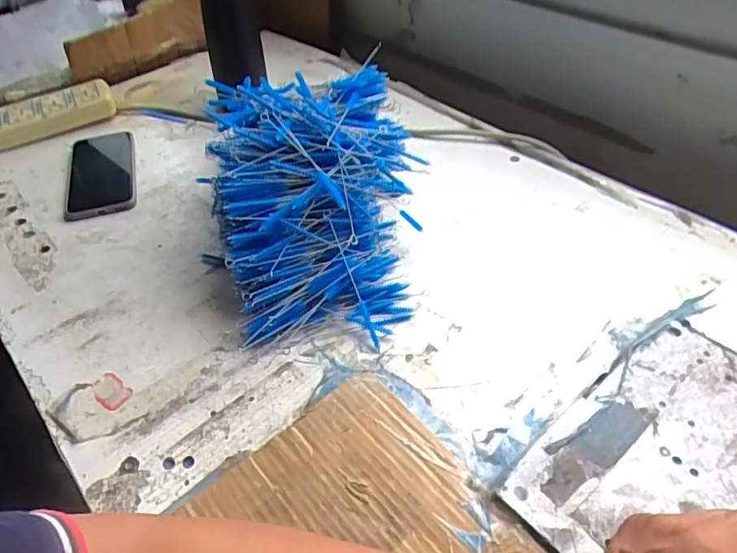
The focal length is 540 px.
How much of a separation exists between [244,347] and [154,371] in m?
0.08

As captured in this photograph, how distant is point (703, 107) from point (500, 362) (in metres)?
0.42

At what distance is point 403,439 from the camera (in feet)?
1.29

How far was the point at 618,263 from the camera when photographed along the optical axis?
1.744 ft

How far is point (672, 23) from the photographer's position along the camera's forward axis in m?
0.63

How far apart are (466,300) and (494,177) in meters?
0.21

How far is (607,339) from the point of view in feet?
1.55

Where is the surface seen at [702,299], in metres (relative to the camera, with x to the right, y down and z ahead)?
(0.296, 0.021, 0.503)

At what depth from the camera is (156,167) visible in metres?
0.66

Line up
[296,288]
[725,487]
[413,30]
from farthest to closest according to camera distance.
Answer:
[413,30]
[296,288]
[725,487]

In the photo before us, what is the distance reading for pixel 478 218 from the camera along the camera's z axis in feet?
1.92

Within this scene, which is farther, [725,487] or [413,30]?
[413,30]

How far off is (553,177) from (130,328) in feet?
1.61

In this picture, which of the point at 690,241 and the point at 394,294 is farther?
the point at 690,241

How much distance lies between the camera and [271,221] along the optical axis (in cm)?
45.4

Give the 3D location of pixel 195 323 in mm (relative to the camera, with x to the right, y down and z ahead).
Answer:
(-158, 43, 479)

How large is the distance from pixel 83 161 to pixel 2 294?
214mm

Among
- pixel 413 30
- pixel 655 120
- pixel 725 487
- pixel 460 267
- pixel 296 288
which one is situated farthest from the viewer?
pixel 413 30

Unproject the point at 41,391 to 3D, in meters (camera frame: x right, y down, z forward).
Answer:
(-0.272, 0.096, 0.428)

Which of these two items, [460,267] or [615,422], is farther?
[460,267]

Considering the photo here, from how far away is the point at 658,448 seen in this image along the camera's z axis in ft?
1.28

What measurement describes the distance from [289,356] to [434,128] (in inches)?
15.64

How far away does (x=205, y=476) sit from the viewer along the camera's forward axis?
37.9 centimetres
